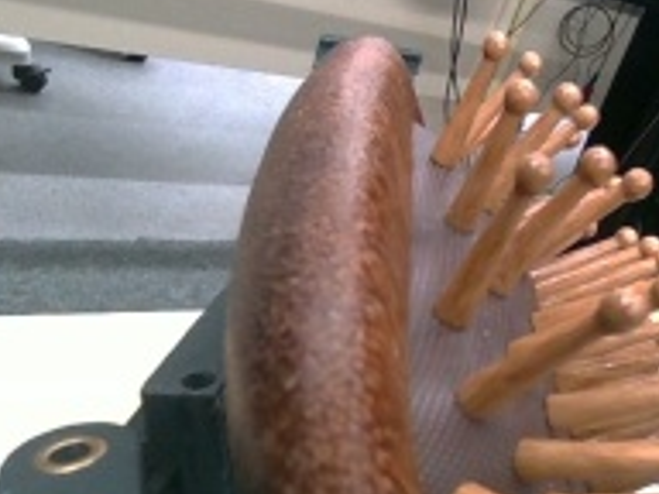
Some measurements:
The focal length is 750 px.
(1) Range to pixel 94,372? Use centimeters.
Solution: About 33.7 cm
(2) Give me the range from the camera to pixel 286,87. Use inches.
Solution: About 85.2 in
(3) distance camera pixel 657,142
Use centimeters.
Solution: About 126.6 cm
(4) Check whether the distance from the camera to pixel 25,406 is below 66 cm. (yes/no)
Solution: Yes
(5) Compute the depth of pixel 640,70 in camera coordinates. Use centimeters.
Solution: About 126.4 cm
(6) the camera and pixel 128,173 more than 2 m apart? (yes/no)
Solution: No
